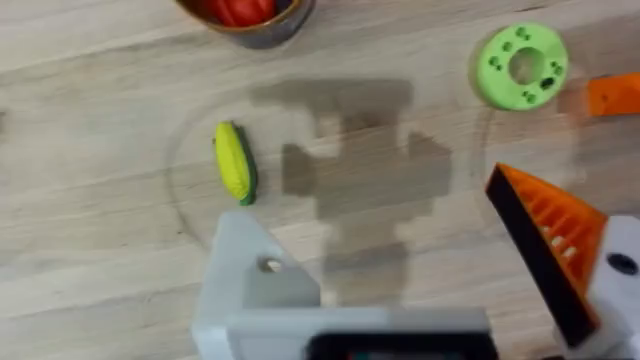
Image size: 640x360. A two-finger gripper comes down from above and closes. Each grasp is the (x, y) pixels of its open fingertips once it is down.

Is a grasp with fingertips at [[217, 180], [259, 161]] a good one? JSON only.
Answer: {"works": true}

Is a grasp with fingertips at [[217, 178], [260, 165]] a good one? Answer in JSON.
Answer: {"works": true}

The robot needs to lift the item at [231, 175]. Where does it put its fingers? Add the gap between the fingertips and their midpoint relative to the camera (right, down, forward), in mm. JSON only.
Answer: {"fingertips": [[213, 172], [257, 155]], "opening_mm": 55, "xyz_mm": [-95, -23, 425]}

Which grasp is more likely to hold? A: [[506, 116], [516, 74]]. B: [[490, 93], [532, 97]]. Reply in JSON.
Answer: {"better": "A", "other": "too_narrow"}

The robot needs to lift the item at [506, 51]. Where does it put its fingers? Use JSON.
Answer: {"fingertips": [[520, 71], [538, 114]]}

